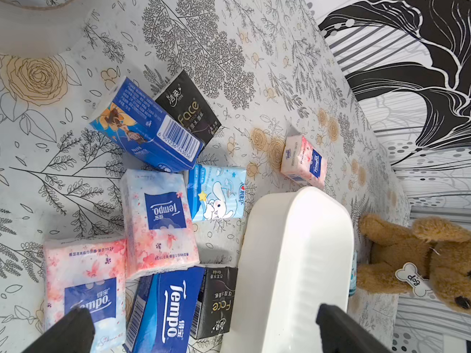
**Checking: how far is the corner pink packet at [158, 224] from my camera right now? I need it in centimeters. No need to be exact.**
18 centimetres

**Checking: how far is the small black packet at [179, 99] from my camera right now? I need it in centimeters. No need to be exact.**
22 centimetres

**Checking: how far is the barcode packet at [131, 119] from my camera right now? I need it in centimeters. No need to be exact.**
16 centimetres

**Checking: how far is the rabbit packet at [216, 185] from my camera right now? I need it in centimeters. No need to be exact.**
24 centimetres

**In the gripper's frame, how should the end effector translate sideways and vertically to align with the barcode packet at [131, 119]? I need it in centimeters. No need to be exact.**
5 centimetres left; 5 centimetres up

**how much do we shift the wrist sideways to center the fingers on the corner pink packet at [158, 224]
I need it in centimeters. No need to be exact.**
3 centimetres left

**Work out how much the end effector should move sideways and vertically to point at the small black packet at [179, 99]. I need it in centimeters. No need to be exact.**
2 centimetres left; 5 centimetres up

